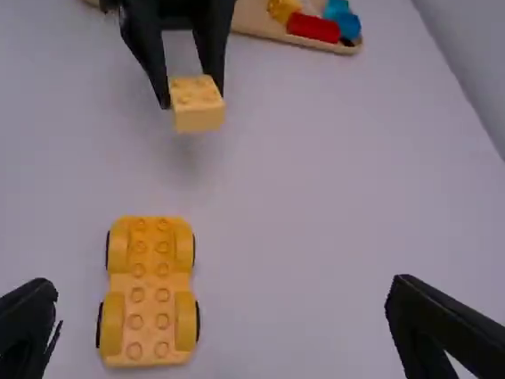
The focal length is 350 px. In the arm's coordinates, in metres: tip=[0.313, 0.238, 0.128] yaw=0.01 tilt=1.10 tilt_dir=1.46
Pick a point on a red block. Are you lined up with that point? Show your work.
Red block: at (305, 26)
Where the gripper would land if it went straight down: (170, 364)
Offset right in the picture ~ 0.141 m
Offset up in the picture ~ 0.386 m
Picture right, in the arm's axes = (cos(yaw), sin(yaw)) = (cos(0.01), sin(0.01)) = (1.000, 0.010)
Picture up, in the arm's axes = (-sin(yaw), cos(yaw)) = (-0.010, 1.000)
Move = offset right * picture right + offset up * picture up = 0.141 * (1.000, 0.010) + 0.386 * (-0.010, 1.000) = (0.137, 0.387) m
New position = tip + move = (0.313, 0.238) + (0.137, 0.387) = (0.450, 0.625) m
Length of the move = sqrt(0.137**2 + 0.387**2) = 0.411 m
Lined up (within 0.02 m)? 0.411 >= 0.02, so no
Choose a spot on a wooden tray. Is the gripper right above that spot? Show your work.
Wooden tray: at (252, 20)
Where the gripper would land if it went straight down: (170, 364)
Offset right in the picture ~ 0.075 m
Offset up in the picture ~ 0.403 m
Picture right, in the arm's axes = (cos(yaw), sin(yaw)) = (cos(0.01), sin(0.01)) = (1.000, 0.010)
Picture up, in the arm's axes = (-sin(yaw), cos(yaw)) = (-0.010, 1.000)
Move = offset right * picture right + offset up * picture up = 0.075 * (1.000, 0.010) + 0.403 * (-0.010, 1.000) = (0.071, 0.404) m
New position = tip + move = (0.313, 0.238) + (0.071, 0.404) = (0.384, 0.642) m
Length of the move = sqrt(0.071**2 + 0.404**2) = 0.410 m
Lined up (within 0.02 m)? 0.410 >= 0.02, so no
